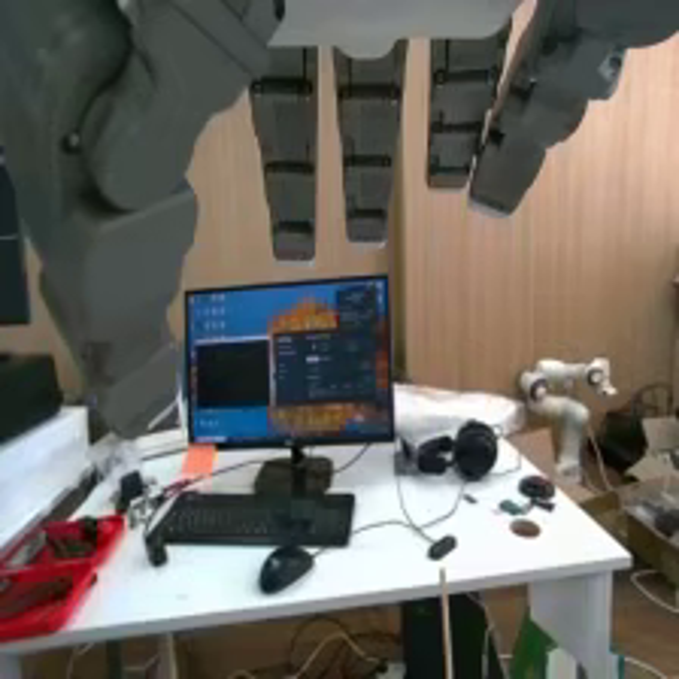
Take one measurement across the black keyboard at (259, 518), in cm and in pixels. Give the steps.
Actual size ≈ 41.7 cm
Edge pixels: (165, 518), (350, 518)
Size in pixels = 350 - 165 = 185 px
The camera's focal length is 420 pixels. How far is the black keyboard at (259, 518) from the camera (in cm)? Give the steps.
Depth = focal length × actual size / size in pixels = 420 × 41.7 / 185 = 94.7 cm
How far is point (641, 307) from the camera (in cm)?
277.7
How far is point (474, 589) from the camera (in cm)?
74.4
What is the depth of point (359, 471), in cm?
112.6
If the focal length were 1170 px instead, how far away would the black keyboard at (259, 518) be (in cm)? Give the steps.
Depth = focal length × actual size / size in pixels = 1170 × 41.7 / 185 = 263.7 cm
